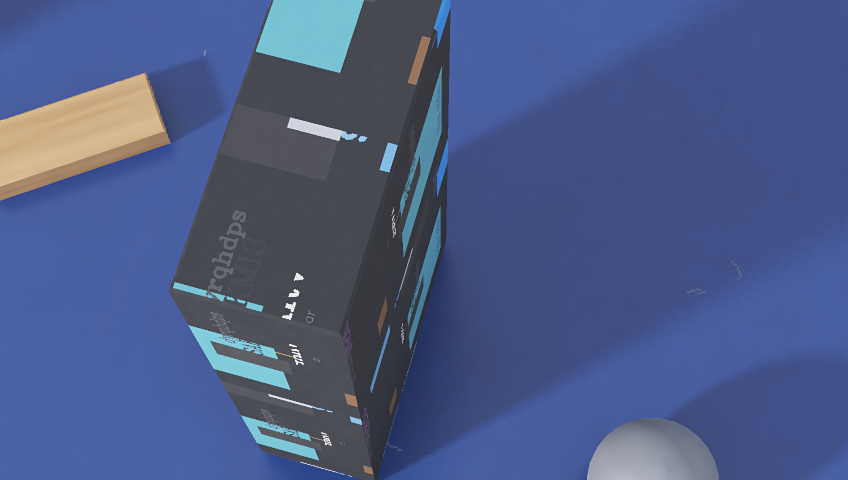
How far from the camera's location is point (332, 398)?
0.366 meters

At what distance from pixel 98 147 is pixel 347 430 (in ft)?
0.511

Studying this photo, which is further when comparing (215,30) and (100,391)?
(215,30)

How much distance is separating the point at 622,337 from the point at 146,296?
0.518ft

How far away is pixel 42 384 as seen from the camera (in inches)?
19.07

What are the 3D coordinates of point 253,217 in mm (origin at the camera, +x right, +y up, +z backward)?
(-36, 5, -314)

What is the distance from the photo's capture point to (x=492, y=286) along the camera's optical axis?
1.621 ft

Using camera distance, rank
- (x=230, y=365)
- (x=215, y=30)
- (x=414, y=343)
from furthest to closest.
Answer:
(x=215, y=30), (x=414, y=343), (x=230, y=365)

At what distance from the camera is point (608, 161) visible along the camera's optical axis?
1.667 ft

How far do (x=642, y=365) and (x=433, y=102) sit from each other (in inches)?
6.41

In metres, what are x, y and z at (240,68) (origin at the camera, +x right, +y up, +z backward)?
(-0.064, 0.060, -0.521)

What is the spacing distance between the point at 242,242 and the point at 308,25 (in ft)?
0.171

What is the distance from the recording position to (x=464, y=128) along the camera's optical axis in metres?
0.512

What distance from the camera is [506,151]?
1.672ft

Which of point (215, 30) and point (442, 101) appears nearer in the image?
point (442, 101)

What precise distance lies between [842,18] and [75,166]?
272 mm

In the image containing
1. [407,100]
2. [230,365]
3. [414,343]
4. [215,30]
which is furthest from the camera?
[215,30]

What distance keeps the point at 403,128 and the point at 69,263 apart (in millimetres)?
213

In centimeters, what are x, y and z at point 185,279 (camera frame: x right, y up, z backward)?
(-5.0, -0.8, -31.0)

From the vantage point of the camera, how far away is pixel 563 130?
0.512 meters

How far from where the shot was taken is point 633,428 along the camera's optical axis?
44.6 cm

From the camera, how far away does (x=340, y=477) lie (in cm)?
47.4

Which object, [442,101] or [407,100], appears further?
[442,101]
